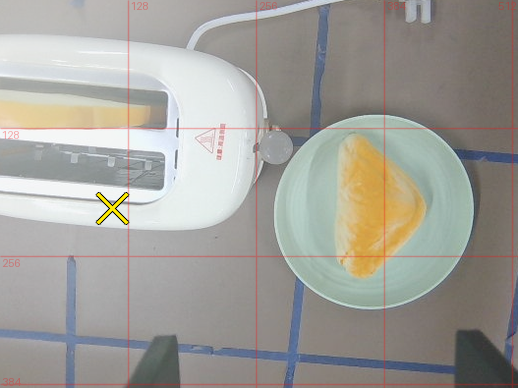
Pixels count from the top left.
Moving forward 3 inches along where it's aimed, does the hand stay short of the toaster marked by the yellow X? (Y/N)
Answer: Y
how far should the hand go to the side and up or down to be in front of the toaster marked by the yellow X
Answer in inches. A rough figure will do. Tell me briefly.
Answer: 5 inches to the left and 1 inch up, roughly.
